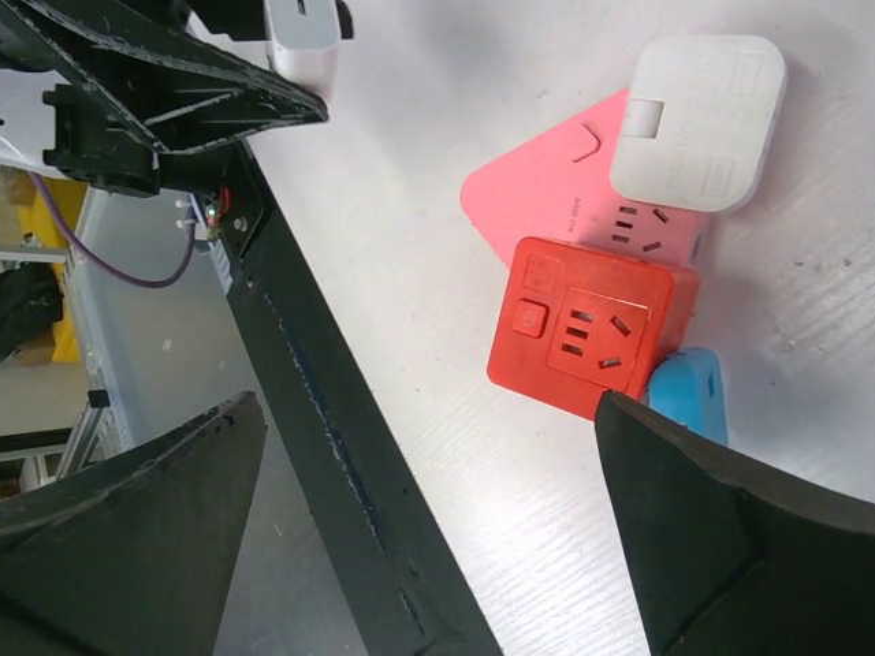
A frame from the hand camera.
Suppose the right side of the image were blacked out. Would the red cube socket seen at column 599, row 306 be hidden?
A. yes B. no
A
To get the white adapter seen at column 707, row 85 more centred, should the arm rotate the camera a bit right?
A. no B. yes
B
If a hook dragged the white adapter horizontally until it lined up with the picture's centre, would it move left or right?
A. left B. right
A
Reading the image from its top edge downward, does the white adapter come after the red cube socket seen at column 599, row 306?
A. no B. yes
A
